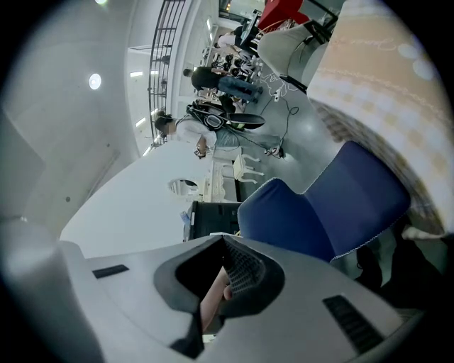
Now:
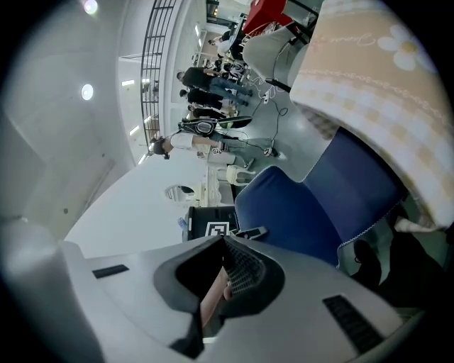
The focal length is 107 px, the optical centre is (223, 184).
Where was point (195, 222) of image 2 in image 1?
[198, 217]
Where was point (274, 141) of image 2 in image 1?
[282, 140]
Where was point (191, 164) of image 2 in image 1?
[196, 159]
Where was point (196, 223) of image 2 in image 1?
[199, 218]
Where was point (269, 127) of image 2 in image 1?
[279, 125]
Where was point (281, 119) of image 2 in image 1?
[292, 118]
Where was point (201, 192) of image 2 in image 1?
[204, 187]
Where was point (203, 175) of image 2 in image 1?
[207, 170]
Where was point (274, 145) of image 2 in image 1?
[282, 145]
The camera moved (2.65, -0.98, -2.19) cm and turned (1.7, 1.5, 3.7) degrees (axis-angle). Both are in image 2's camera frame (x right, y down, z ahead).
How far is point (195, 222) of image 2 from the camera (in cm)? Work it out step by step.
Match in image 1: (198, 217)
Lens distortion: small
With the camera's turn undone = (198, 217) rotated by (-1.7, -1.5, -3.7) degrees = (197, 222)
Shift in x = 197 - 195 = 2 px, too small to triangulate
Depth ≈ 106.2 cm
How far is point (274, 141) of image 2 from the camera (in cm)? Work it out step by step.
Match in image 1: (282, 140)
Lens distortion: too large to triangulate
Depth ≈ 137.5 cm
